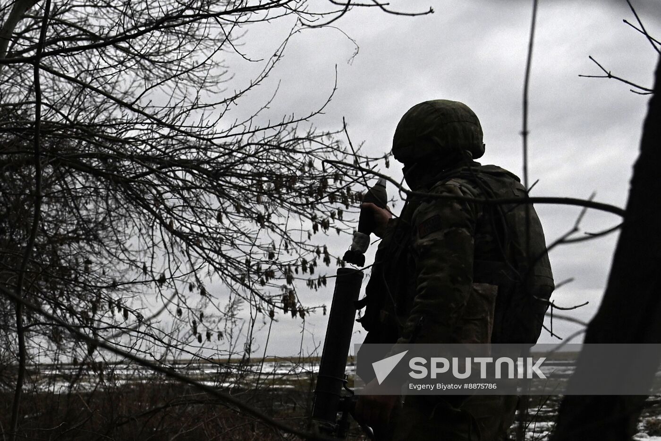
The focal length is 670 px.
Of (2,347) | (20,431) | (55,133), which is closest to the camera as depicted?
(20,431)

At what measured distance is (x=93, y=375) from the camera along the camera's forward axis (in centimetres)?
545

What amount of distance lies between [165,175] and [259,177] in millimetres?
799

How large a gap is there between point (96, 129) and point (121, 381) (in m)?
2.33

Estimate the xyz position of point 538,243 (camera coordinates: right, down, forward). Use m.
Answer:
(0.81, 0.09, 2.62)

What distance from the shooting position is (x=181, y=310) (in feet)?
18.2

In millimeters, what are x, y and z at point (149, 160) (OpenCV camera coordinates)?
(-1465, -485, 5402)

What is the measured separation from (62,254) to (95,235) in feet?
1.25

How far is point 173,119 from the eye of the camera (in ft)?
16.6

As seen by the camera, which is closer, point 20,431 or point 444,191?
point 444,191

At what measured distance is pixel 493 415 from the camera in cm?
255

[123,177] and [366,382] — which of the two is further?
[123,177]

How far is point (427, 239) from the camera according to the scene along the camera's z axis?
8.13 feet

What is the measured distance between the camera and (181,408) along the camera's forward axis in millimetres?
5797

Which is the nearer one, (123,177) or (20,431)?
(20,431)

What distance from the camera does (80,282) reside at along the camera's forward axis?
16.7 ft

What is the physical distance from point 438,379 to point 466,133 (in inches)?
40.3

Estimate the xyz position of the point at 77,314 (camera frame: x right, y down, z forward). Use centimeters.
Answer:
(-178, 66, 470)

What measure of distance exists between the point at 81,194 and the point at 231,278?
5.09 feet

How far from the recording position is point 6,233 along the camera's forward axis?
5570 mm

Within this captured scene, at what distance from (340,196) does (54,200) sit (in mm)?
2773

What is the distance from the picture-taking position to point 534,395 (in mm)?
2980

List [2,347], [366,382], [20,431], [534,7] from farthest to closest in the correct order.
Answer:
[2,347], [20,431], [366,382], [534,7]
